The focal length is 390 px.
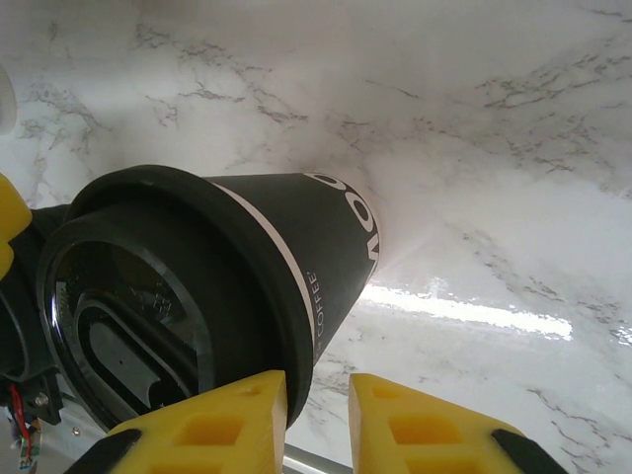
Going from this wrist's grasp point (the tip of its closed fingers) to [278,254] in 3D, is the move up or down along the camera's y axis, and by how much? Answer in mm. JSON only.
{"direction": "up", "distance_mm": 33}

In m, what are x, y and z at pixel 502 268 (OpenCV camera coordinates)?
(0.081, 0.012, 0.167)

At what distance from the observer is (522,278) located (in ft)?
0.540

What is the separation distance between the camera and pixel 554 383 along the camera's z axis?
170 mm

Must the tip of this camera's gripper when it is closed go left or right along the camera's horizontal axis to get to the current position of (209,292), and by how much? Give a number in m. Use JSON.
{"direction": "left", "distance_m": 0.023}

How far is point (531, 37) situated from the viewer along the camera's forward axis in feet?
0.464

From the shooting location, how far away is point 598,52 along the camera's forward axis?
0.134 m

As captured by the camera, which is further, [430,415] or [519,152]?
[519,152]

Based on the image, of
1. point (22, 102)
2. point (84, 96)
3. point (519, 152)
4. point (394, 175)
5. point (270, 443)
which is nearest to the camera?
point (270, 443)

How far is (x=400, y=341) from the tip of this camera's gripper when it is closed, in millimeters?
116

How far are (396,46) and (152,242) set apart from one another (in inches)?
5.29

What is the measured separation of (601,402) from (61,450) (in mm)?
515

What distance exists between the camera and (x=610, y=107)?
0.136 meters

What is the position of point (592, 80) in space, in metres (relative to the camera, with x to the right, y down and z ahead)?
(0.098, -0.057, 0.137)

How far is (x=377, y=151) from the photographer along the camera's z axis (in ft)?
0.589

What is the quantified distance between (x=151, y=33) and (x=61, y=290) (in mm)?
181

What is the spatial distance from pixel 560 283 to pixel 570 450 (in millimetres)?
80

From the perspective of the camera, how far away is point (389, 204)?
18.4 centimetres

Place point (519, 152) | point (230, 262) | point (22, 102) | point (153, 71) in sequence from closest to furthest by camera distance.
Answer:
point (230, 262) < point (519, 152) < point (153, 71) < point (22, 102)

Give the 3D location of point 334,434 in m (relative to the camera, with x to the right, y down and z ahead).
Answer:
(0.011, 0.119, 0.238)

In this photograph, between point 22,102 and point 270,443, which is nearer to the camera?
point 270,443

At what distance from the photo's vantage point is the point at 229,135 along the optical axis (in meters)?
0.216

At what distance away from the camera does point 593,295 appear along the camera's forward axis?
0.505 feet

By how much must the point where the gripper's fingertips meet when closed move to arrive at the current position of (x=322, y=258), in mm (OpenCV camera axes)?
(1, -31, 20)

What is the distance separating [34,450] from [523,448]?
1.837ft

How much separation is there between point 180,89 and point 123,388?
0.583 ft
